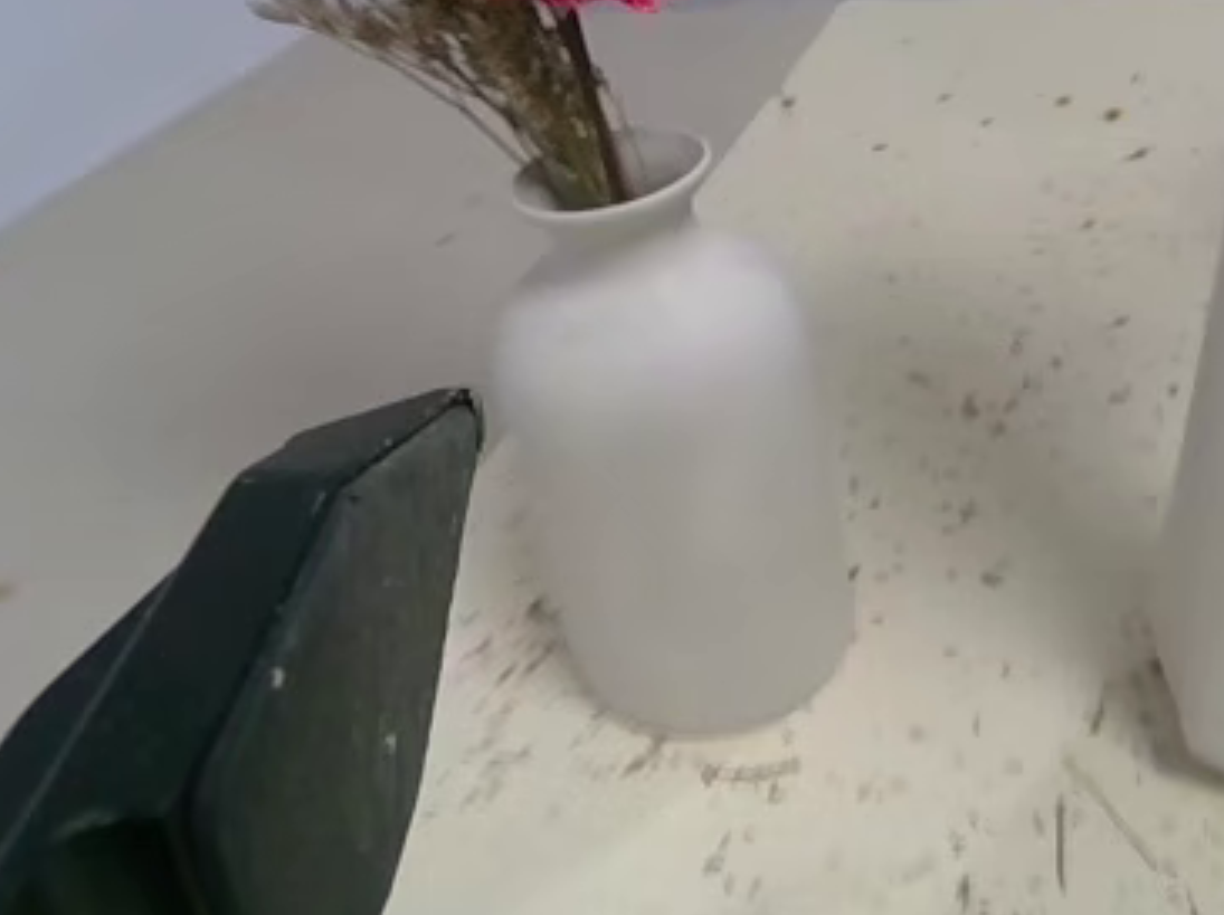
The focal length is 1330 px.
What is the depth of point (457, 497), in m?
0.098
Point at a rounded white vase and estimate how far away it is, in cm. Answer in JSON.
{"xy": [652, 370], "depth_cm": 28.2}
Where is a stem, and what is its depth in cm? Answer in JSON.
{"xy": [568, 18], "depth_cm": 26.1}
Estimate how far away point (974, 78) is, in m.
0.681
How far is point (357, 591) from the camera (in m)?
0.077
